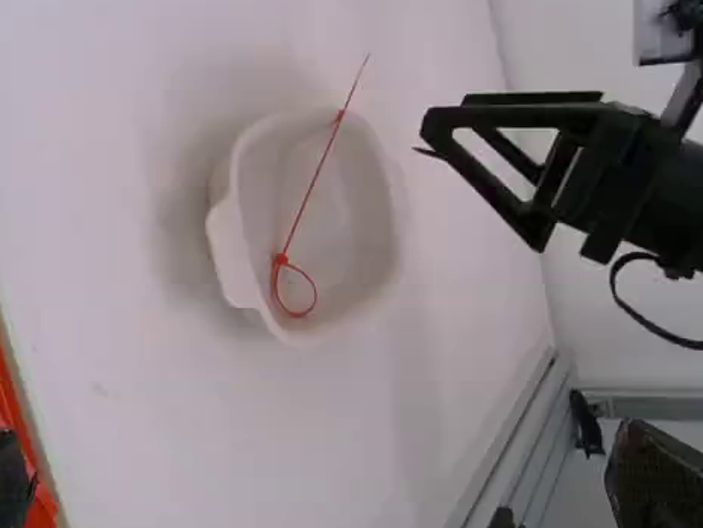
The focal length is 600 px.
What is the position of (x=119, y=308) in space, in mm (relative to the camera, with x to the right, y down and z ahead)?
(-120, 23, 301)

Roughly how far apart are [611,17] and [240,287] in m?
0.791

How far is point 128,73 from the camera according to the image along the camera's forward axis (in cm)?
31.8

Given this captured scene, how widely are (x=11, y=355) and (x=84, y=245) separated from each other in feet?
0.212

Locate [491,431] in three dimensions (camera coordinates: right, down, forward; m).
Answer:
(0.166, 0.201, 0.728)

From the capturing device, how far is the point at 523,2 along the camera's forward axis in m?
0.915

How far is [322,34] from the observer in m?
0.496

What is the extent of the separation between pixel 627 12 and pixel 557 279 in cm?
41.6

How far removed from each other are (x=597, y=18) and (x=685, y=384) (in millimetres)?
571

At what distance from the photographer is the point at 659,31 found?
0.859ft

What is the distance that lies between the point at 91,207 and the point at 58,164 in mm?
26

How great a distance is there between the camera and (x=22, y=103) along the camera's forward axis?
0.264m

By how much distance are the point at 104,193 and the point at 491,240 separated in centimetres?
59.1

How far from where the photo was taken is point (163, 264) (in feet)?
1.077

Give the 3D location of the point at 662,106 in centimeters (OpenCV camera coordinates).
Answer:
(44.6, -22.6, 86.5)

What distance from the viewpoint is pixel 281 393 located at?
15.95 inches

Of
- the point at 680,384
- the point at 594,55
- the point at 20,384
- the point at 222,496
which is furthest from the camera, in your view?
the point at 680,384

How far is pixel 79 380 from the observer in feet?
0.914

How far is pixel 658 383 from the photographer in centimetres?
96.5

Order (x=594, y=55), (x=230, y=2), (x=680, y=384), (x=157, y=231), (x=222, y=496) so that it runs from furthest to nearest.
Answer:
(x=680, y=384)
(x=594, y=55)
(x=230, y=2)
(x=222, y=496)
(x=157, y=231)

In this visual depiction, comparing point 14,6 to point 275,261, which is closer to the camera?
point 14,6

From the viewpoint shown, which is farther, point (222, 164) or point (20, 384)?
point (222, 164)

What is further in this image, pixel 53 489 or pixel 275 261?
pixel 275 261
